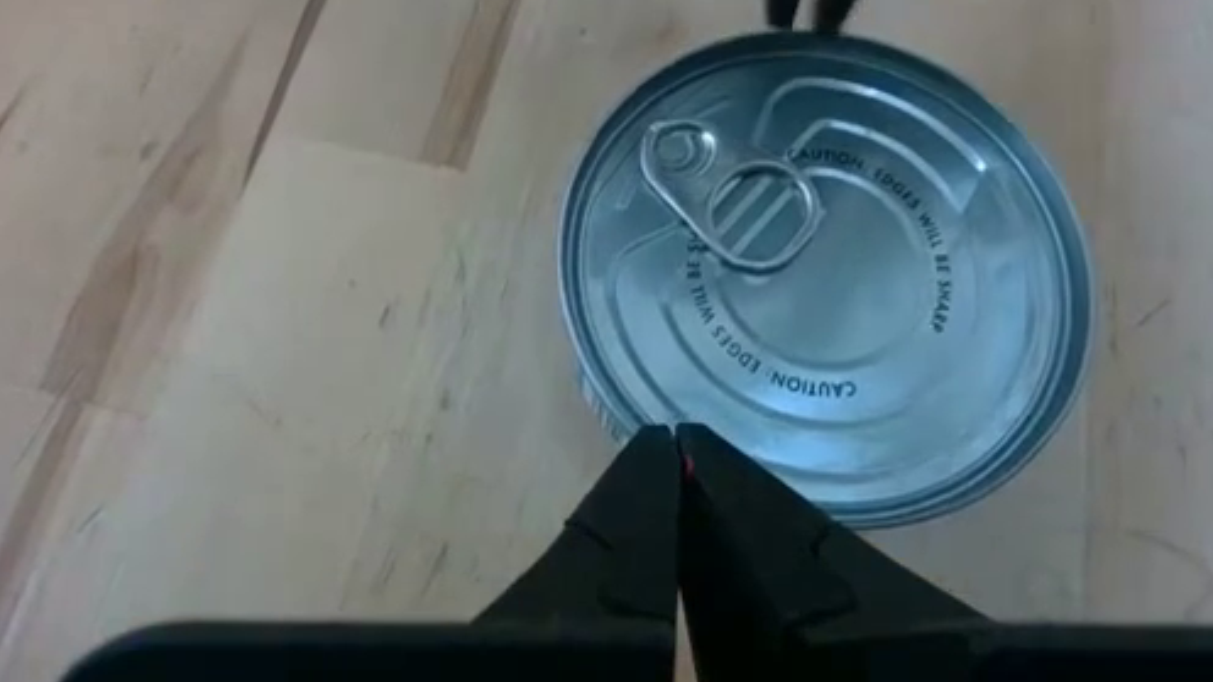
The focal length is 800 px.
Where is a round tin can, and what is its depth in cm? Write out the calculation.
Location: (827, 267)
Endpoints: (578, 173), (1082, 368)
Size in the image = √((1082 - 578)² + (368 - 173)²) = 540 px
Real size ≈ 8.5 cm
Depth = focal length · real size / size in the image = 800 · 8.5 / 540 = 12.6 cm
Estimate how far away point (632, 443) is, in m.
0.098
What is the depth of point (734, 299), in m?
0.128
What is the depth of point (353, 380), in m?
0.150
